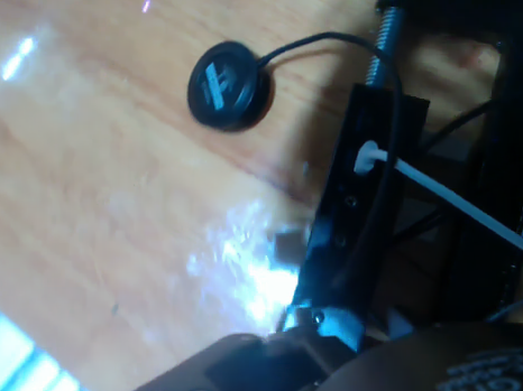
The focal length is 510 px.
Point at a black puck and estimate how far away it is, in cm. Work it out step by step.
Location: (229, 84)
Endpoints: (217, 127), (244, 46)
Size in the image = √((244 − 217)² + (127 − 46)²) = 85 px
True size ≈ 5.6 cm
Distance = focal length × true size ÷ size in the image = 510 × 5.6 ÷ 85 = 33.6 cm
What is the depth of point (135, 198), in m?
0.37
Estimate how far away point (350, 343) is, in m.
0.28
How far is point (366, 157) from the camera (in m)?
0.25
